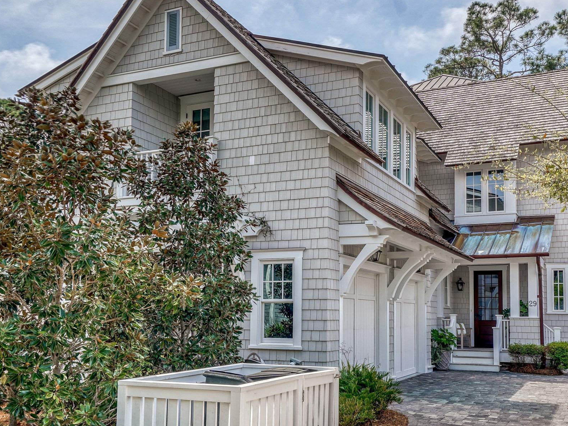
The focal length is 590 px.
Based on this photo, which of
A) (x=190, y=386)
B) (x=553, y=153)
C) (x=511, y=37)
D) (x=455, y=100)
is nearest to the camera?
(x=190, y=386)

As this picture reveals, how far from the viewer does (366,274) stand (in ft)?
39.7

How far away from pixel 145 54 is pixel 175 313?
6186 mm

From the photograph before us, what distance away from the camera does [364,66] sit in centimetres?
1145

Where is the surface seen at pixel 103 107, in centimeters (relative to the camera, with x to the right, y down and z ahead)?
(-362, -213, 1209)

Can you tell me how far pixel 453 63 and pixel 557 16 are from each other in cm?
594

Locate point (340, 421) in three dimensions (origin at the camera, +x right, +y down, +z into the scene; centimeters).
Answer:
(74, 267, 745)

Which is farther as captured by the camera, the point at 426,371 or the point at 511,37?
the point at 511,37

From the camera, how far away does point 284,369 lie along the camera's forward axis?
6361 mm

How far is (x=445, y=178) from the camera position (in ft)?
60.6

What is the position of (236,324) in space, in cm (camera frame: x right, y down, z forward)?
(-74, 175, 925)

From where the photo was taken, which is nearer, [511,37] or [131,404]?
[131,404]

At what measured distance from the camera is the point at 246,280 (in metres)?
10.5

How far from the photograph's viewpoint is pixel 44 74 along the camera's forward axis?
13249 millimetres

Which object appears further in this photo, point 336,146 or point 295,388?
point 336,146

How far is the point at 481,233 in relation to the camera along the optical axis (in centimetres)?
1712

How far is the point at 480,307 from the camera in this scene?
17752 mm

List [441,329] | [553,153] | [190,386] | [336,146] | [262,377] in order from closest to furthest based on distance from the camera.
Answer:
[190,386] < [262,377] < [336,146] < [553,153] < [441,329]

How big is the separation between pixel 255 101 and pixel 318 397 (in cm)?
622

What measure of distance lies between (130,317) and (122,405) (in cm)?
133

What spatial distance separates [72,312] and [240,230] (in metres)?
3.64

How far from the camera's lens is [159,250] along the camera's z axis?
7820 mm

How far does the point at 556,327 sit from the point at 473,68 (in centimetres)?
2053
